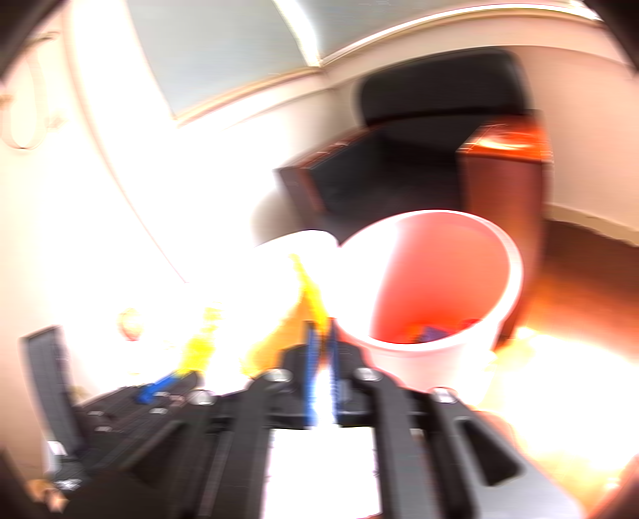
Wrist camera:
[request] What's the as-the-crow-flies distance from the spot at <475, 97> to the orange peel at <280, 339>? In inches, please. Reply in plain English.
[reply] The distance from the spot at <475, 97> to the orange peel at <280, 339> is 39.2 inches.
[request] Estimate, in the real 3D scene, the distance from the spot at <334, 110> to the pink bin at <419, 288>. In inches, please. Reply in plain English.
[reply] The segment joining the spot at <334, 110> and the pink bin at <419, 288> has a length of 56.6 inches.
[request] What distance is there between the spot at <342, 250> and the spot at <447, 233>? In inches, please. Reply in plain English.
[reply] The Euclidean distance from the spot at <342, 250> to the spot at <447, 233> measures 6.1 inches.
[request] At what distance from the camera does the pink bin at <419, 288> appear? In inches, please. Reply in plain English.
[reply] The distance between the camera and the pink bin at <419, 288> comes out to 15.4 inches.
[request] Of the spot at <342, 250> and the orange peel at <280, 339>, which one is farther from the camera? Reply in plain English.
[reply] Given the orange peel at <280, 339> and the spot at <342, 250>, the farther one from the lens is the spot at <342, 250>.
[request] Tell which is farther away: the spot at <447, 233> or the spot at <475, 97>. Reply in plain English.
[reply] Comparing the spot at <447, 233> with the spot at <475, 97>, the object at greater depth is the spot at <475, 97>.
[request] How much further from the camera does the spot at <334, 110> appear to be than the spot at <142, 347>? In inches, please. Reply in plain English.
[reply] The spot at <334, 110> is farther from the camera than the spot at <142, 347> by 40.5 inches.
